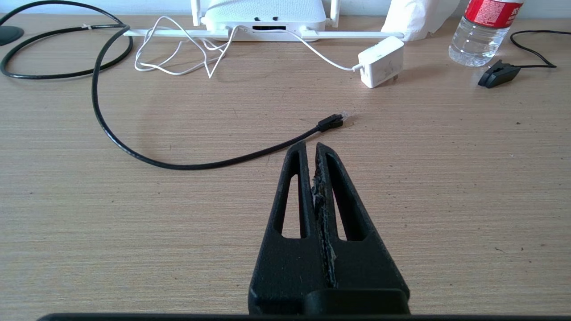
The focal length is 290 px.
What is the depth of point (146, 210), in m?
0.290
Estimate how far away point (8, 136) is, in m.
0.355
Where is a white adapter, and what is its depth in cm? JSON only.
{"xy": [381, 61], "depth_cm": 40.6}
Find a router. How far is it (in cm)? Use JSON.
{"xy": [265, 19], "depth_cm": 50.0}
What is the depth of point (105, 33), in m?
0.524
